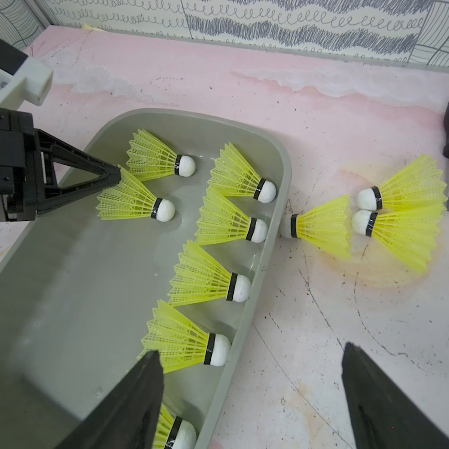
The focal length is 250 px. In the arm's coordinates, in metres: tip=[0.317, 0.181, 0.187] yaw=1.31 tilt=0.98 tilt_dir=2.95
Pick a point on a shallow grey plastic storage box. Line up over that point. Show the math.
Shallow grey plastic storage box: pixel (42, 347)
Where the gripper would land: (268, 369)
Gap right in the picture ≈ -0.246 m
Gap up in the picture ≈ 0.017 m
Picture right, in the arm's axes = (cos(yaw), sin(yaw)) = (cos(1.31), sin(1.31)) = (0.258, 0.966)
Picture up, in the arm's axes = (-sin(yaw), cos(yaw)) = (-0.966, 0.258)
Move = gap right · picture right + gap up · picture up = -0.246 · (0.258, 0.966) + 0.017 · (-0.966, 0.258) = (-0.080, -0.233) m
New position = tip + move = (0.317, 0.181) + (-0.080, -0.233) = (0.237, -0.052) m
Length of the move = √((-0.080)² + (-0.233)²) = 0.246 m
Lined up already (within 0.02 m)? 0.246 ≥ 0.02, so no
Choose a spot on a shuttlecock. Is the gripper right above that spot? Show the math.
Shuttlecock: pixel (235, 180)
Where the gripper would land: (268, 369)
Gap right in the picture ≈ -0.033 m
Gap up in the picture ≈ 0.177 m
Picture right, in the arm's axes = (cos(yaw), sin(yaw)) = (cos(1.31), sin(1.31)) = (0.258, 0.966)
Picture up, in the arm's axes = (-sin(yaw), cos(yaw)) = (-0.966, 0.258)
Move = gap right · picture right + gap up · picture up = -0.033 · (0.258, 0.966) + 0.177 · (-0.966, 0.258) = (-0.179, 0.014) m
New position = tip + move = (0.317, 0.181) + (-0.179, 0.014) = (0.138, 0.195) m
Length of the move = √((-0.179)² + 0.014²) = 0.180 m
Lined up (within 0.02 m)? 0.180 ≥ 0.02, so no
